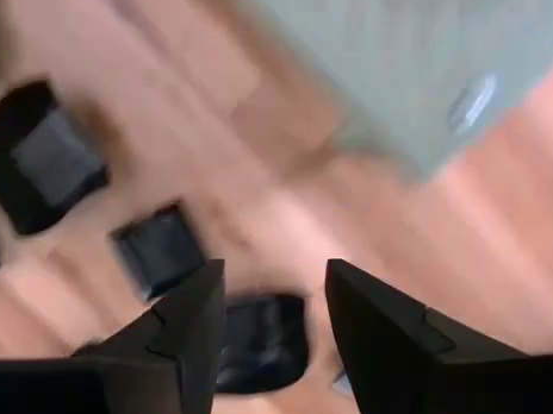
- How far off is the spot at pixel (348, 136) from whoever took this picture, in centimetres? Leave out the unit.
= 27.8
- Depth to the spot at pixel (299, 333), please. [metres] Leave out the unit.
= 0.305
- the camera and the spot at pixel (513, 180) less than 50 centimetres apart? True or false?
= true
